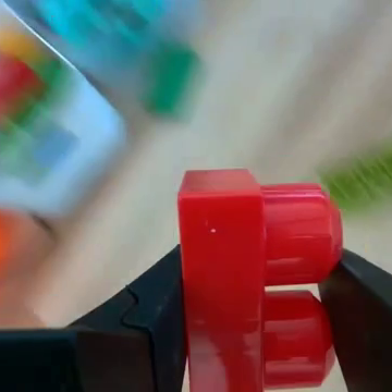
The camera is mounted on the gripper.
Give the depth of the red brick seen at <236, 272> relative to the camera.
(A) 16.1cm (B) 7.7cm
(B)

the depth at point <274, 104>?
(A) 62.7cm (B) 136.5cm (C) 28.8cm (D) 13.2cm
(C)

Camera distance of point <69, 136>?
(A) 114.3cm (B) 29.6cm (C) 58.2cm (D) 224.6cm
(B)

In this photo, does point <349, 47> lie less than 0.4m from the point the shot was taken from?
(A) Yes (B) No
(A)

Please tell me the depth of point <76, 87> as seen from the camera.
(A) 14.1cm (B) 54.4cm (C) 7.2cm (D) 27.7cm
(D)

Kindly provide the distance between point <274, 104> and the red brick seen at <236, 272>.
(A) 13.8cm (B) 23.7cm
(B)

